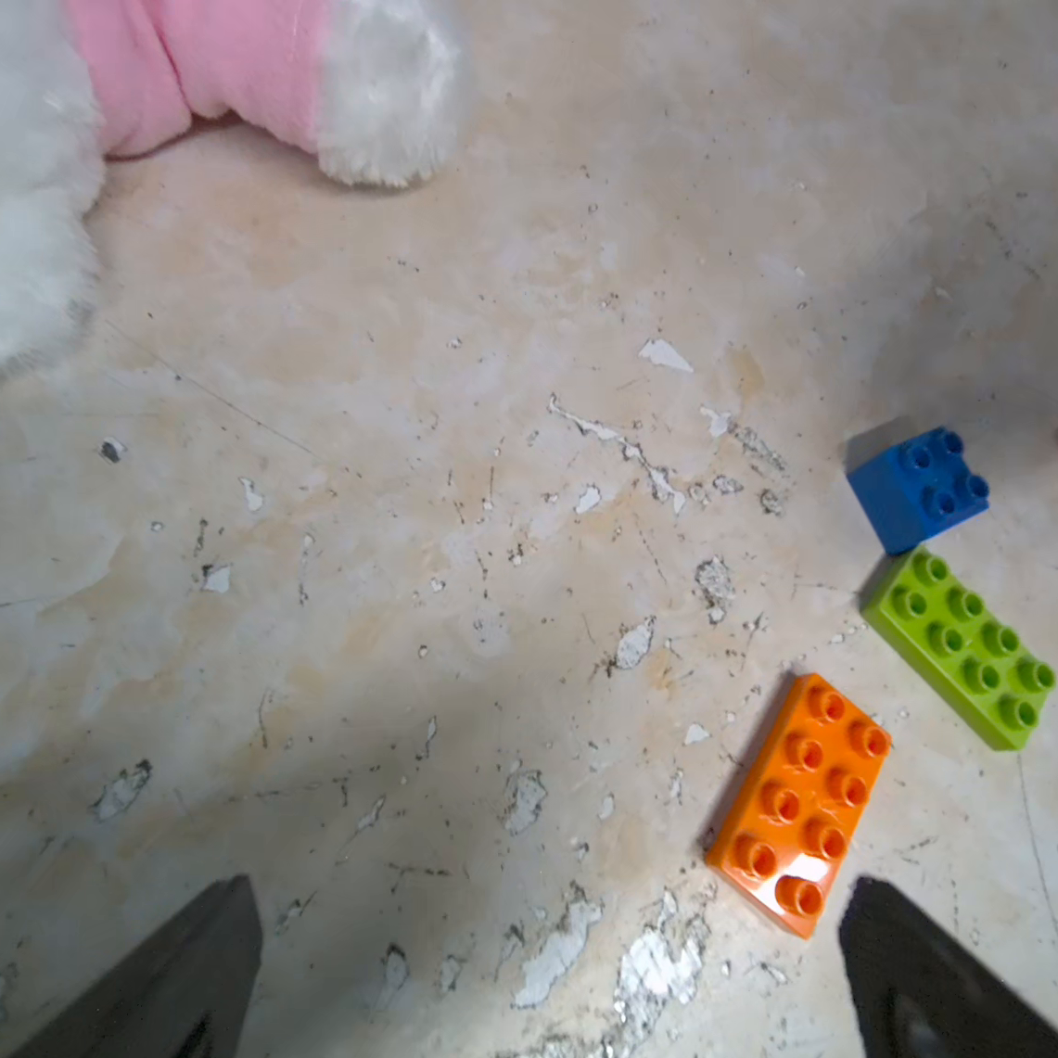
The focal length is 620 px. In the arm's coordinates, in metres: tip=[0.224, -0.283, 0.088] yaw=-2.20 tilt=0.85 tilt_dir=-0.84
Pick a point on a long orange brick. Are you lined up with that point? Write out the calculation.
Long orange brick: pixel (797, 804)
Spot straight below the gripper: (494, 869)
Error right in the image ≈ 0.085 m
Error up in the image ≈ 0.015 m
Image right, in the arm's axes = (cos(yaw), sin(yaw)) = (cos(-2.20), sin(-2.20)) = (-0.589, -0.808)
Image up, in the arm's axes = (-sin(yaw), cos(yaw)) = (0.808, -0.589)
Move = error right × image right + error up × image up = 0.085 × (-0.589, -0.808) + 0.015 × (0.808, -0.589) = (-0.038, -0.078) m
Target = tip + move = (0.224, -0.283) + (-0.038, -0.078) = (0.186, -0.361) m
Distance to move = √((-0.038)² + (-0.078)²) = 0.087 m
Lined up (within 0.02 m)? 0.087 ≥ 0.02, so no
